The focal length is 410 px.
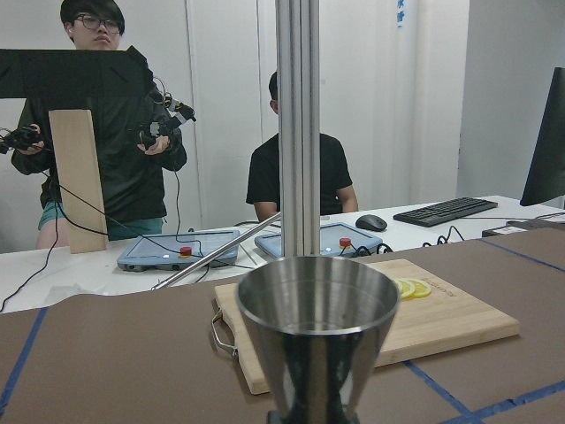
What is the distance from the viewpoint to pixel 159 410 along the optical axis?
0.383 m

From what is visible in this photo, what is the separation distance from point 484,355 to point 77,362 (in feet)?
1.490

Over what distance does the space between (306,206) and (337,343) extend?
56.9 centimetres

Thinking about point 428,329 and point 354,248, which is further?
point 354,248

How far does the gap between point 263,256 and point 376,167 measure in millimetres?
2083

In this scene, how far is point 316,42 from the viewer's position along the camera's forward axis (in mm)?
628

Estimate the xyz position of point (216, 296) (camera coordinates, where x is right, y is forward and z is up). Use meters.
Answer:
(-0.095, 0.589, -0.120)

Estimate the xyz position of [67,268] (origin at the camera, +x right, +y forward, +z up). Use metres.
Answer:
(-0.548, 1.047, -0.144)

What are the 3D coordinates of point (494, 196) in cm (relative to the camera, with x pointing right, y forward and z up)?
(89.4, 173.2, 6.3)

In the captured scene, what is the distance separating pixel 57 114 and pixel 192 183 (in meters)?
1.468

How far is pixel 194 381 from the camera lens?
16.60 inches

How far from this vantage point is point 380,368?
0.433 meters

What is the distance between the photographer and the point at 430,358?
44.9 centimetres

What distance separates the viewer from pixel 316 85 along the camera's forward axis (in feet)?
2.108

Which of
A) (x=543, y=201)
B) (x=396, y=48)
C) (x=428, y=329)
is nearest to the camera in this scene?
(x=428, y=329)

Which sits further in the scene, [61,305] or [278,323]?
[61,305]

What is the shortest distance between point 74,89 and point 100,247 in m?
0.436

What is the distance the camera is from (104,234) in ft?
3.905

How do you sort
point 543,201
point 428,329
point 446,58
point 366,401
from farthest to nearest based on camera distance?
point 446,58 > point 543,201 > point 428,329 > point 366,401

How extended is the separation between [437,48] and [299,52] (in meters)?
2.178

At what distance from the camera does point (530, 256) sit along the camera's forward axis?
0.751 meters

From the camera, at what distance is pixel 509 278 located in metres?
0.656

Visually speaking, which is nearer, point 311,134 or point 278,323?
point 278,323
